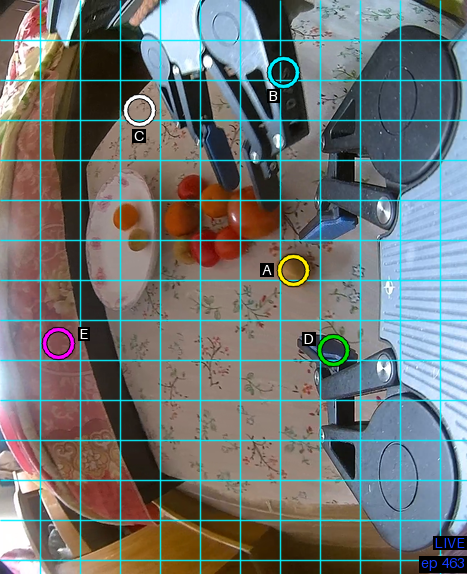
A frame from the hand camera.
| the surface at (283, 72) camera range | 0.088 m |
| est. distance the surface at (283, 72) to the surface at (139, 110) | 0.345 m |
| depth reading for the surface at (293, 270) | 0.190 m |
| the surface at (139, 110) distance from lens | 0.325 m |
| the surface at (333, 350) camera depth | 0.111 m |
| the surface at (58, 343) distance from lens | 0.323 m |
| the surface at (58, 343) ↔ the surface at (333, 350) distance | 0.383 m |
